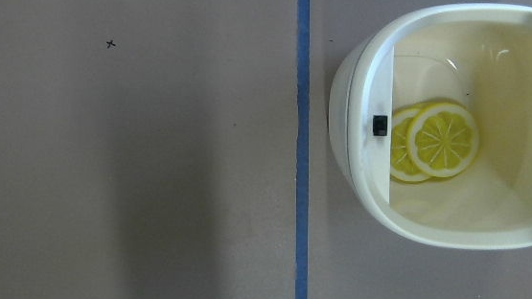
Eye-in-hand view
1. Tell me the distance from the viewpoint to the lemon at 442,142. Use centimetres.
Close to 36.5 cm.
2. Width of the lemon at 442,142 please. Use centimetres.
Probably around 6.0 cm.
